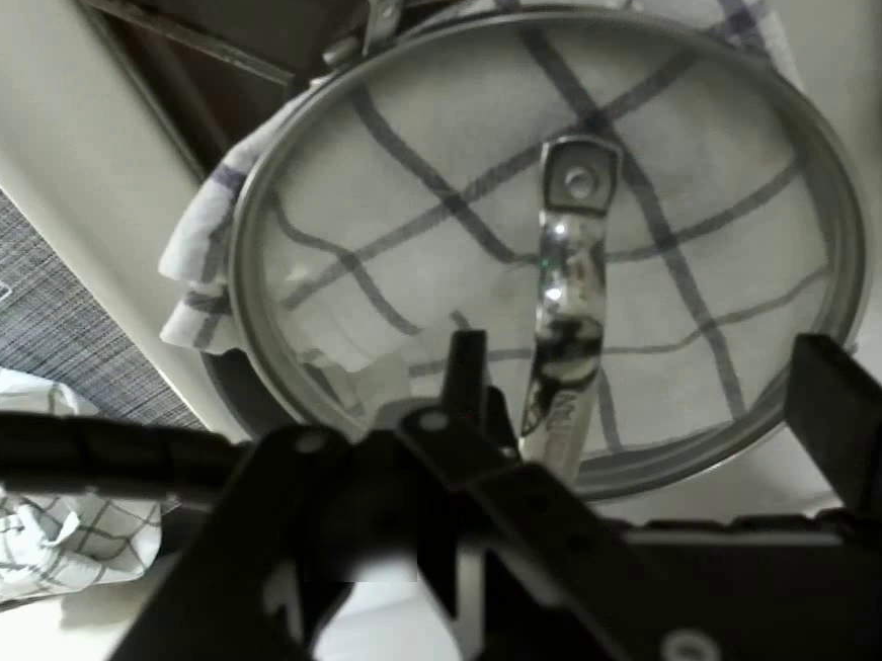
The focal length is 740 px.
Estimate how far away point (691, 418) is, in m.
0.222
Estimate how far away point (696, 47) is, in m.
0.156
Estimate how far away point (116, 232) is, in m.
0.331
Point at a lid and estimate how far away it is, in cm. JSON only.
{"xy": [498, 225], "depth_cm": 18.3}
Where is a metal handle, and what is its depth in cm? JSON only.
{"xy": [572, 285], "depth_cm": 16.5}
